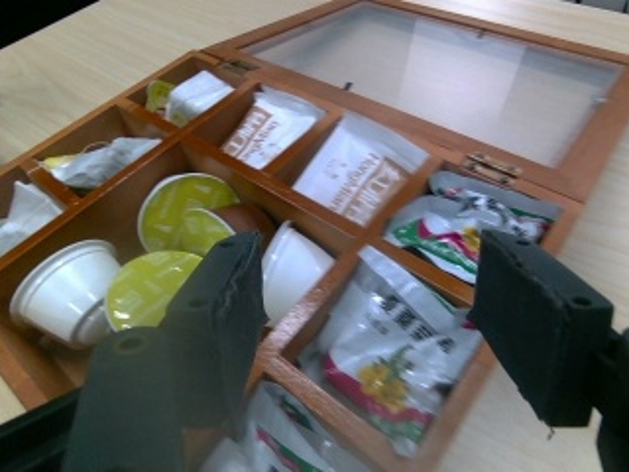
Prompt: Tell me how far into the scene the lime-lidded pods at pixel 148,286 sits, measured from the camera. (in metres) Digits only.
Response: 0.190

Prompt: Camera distance of the sachet at pixel 390,345? (in metres) Digits only.
Response: 0.160

Prompt: Given the surface at 313,449 and the surface at 177,136, return the one farther from the camera.
Response: surface at 177,136

Prompt: Distance of the surface at 431,274 from the lens? (in metres) Digits only.
Response: 0.165

Prompt: Going by depth from the camera, is the surface at 453,453 the nearer one relative to the surface at 118,42?
Response: yes

Prompt: Not the pixel distance, the real one: how far is the surface at 431,274 from the sachet at pixel 390,345? (in metres) Digits only.
Response: 0.032

